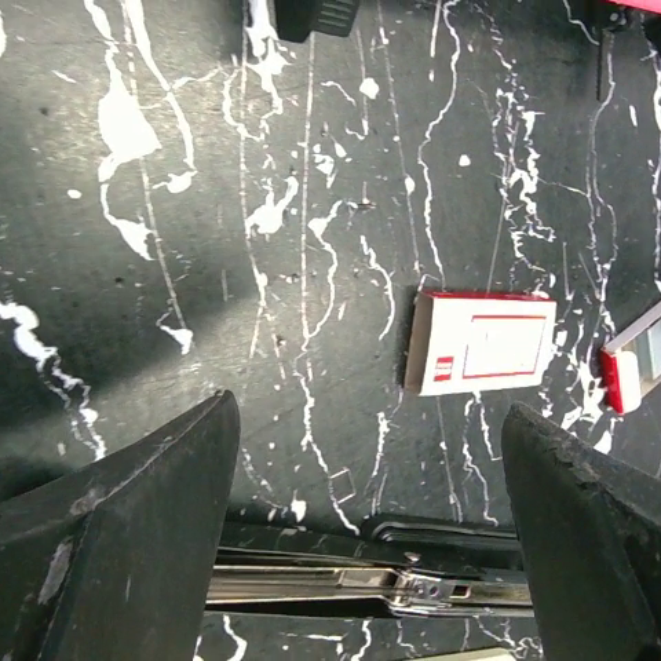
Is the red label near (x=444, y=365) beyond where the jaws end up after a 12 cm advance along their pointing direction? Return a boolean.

false

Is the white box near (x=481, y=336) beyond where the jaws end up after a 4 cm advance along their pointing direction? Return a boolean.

true

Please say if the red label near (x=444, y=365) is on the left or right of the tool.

right

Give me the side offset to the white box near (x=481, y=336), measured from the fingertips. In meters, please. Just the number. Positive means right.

+0.045

